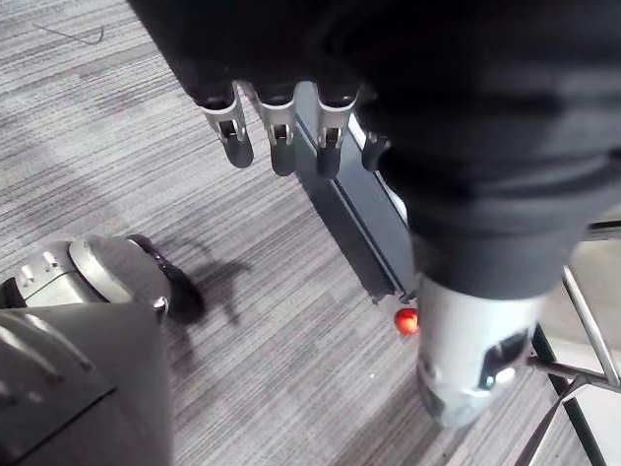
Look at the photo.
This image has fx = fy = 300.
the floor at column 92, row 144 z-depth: 0.550 meters
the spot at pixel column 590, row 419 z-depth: 0.837 meters
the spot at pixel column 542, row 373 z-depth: 0.897 meters
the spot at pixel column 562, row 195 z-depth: 0.059 meters
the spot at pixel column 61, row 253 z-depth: 0.249 meters
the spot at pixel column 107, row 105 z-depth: 0.567 meters
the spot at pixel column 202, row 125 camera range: 0.623 meters
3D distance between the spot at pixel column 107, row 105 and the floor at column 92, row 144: 0.079 meters
